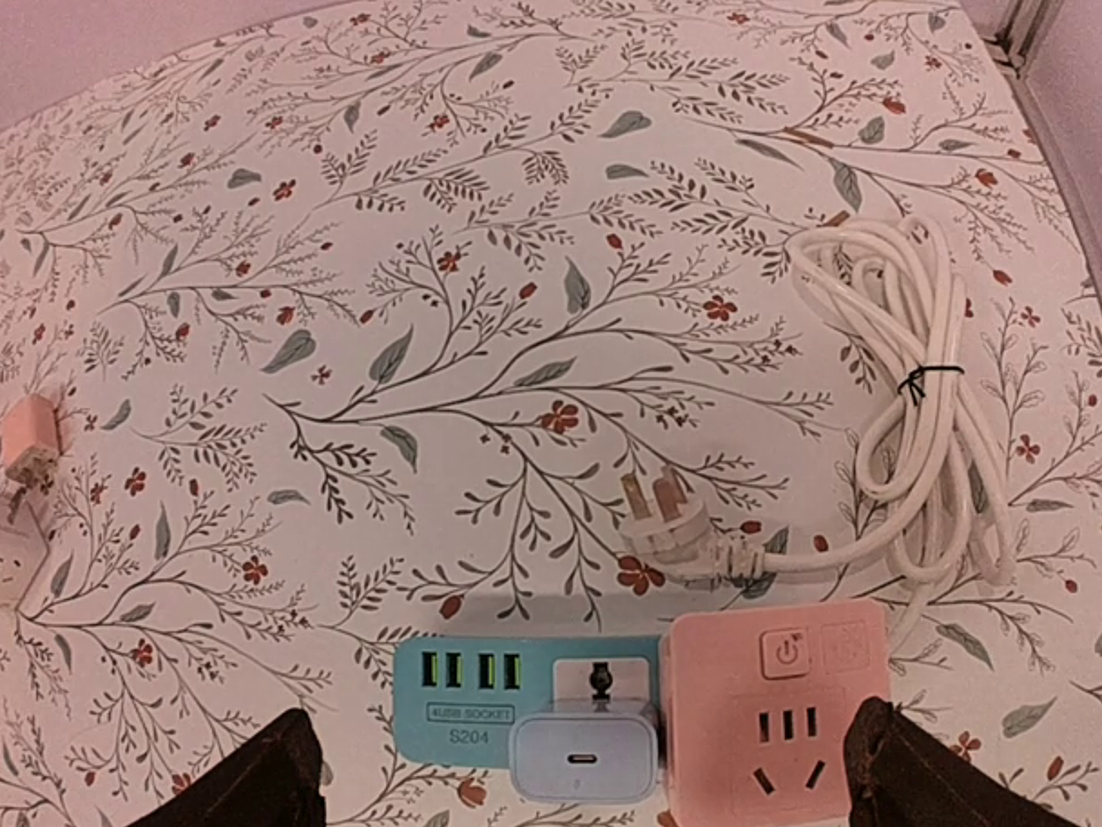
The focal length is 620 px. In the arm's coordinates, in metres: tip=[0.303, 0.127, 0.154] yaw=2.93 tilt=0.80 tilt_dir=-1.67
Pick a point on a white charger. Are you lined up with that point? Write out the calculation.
White charger: pixel (586, 755)
Spot straight below the gripper: (610, 708)
Offset right in the picture ~ -0.006 m
Offset up in the picture ~ -0.014 m
Picture right, in the arm's axes = (cos(yaw), sin(yaw)) = (cos(2.93), sin(2.93)) = (-0.978, 0.210)
Picture up, in the arm's axes = (-sin(yaw), cos(yaw)) = (-0.210, -0.978)
Move = offset right * picture right + offset up * picture up = -0.006 * (-0.978, 0.210) + (-0.014) * (-0.210, -0.978) = (0.009, 0.012) m
Goal = tip + move = (0.303, 0.127) + (0.009, 0.012) = (0.312, 0.139) m
Length of the move = sqrt(0.009**2 + 0.012**2) = 0.015 m
Lined up (within 0.02 m)? 0.015 < 0.02, so yes
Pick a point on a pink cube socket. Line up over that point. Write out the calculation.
Pink cube socket: pixel (776, 715)
Spot straight below the gripper: (610, 708)
Offset right in the picture ~ 0.044 m
Offset up in the picture ~ -0.003 m
Picture right, in the arm's axes = (cos(yaw), sin(yaw)) = (cos(2.93), sin(2.93)) = (-0.978, 0.210)
Picture up, in the arm's axes = (-sin(yaw), cos(yaw)) = (-0.210, -0.978)
Move = offset right * picture right + offset up * picture up = 0.044 * (-0.978, 0.210) + (-0.003) * (-0.210, -0.978) = (-0.042, 0.012) m
Goal = tip + move = (0.303, 0.127) + (-0.042, 0.012) = (0.261, 0.139) m
Length of the move = sqrt((-0.042)**2 + 0.012**2) = 0.044 m
Lined up before moving (within 0.02 m)? 0.044 >= 0.02, so no
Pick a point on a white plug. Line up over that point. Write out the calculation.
White plug: pixel (673, 525)
Spot straight below the gripper: (610, 708)
Offset right in the picture ~ 0.022 m
Offset up in the picture ~ 0.061 m
Picture right, in the arm's axes = (cos(yaw), sin(yaw)) = (cos(2.93), sin(2.93)) = (-0.978, 0.210)
Picture up, in the arm's axes = (-sin(yaw), cos(yaw)) = (-0.210, -0.978)
Move = offset right * picture right + offset up * picture up = 0.022 * (-0.978, 0.210) + 0.061 * (-0.210, -0.978) = (-0.034, -0.055) m
Goal = tip + move = (0.303, 0.127) + (-0.034, -0.055) = (0.269, 0.072) m
Length of the move = sqrt((-0.034)**2 + (-0.055)**2) = 0.065 m
Lined up before moving (within 0.02 m)? 0.065 >= 0.02, so no
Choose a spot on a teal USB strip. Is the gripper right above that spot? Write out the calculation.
Teal USB strip: pixel (468, 699)
Spot straight below the gripper: (610, 708)
Offset right in the picture ~ -0.053 m
Offset up in the picture ~ 0.000 m
Picture right, in the arm's axes = (cos(yaw), sin(yaw)) = (cos(2.93), sin(2.93)) = (-0.978, 0.210)
Picture up, in the arm's axes = (-sin(yaw), cos(yaw)) = (-0.210, -0.978)
Move = offset right * picture right + offset up * picture up = -0.053 * (-0.978, 0.210) + 0.000 * (-0.210, -0.978) = (0.052, -0.011) m
Goal = tip + move = (0.303, 0.127) + (0.052, -0.011) = (0.355, 0.116) m
Length of the move = sqrt(0.052**2 + (-0.011)**2) = 0.053 m
Lined up (within 0.02 m)? 0.053 >= 0.02, so no
